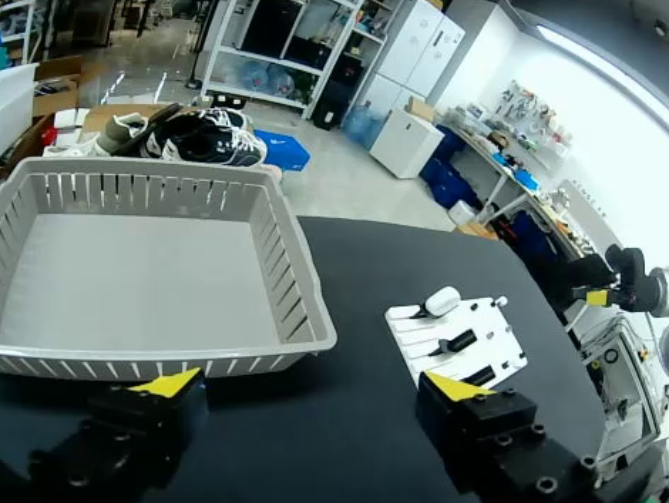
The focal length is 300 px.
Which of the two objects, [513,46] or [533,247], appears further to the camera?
[513,46]

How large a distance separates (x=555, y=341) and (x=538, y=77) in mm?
3631

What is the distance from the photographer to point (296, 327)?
10.96 inches

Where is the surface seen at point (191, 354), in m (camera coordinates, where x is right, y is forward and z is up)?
(-0.096, 0.179, -0.069)

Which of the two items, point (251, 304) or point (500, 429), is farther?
point (251, 304)

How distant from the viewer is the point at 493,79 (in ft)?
10.301

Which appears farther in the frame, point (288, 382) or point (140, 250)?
point (140, 250)

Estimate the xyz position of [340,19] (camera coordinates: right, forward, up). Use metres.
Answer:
(0.115, 2.544, 2.518)

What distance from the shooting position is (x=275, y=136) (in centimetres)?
143.5

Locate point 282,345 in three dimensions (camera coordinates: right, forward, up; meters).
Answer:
(-0.039, 0.217, -0.071)

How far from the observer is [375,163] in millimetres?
2992

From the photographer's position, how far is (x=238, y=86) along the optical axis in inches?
106.48

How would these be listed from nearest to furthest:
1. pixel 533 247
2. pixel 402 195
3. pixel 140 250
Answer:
pixel 140 250 → pixel 533 247 → pixel 402 195

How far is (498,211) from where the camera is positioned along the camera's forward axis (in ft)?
8.704

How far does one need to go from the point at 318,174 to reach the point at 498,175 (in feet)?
7.200

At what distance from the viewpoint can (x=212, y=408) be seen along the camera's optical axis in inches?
8.65

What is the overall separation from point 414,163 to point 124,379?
299.4cm

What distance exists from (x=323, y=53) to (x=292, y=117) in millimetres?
798

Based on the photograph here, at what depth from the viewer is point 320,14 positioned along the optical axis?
8.390 ft

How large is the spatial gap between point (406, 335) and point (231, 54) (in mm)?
3171

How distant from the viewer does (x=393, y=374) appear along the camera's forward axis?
0.332 meters

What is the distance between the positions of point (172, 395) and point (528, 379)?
1.930 ft

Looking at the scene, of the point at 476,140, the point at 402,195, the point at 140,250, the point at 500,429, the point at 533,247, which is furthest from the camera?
the point at 476,140
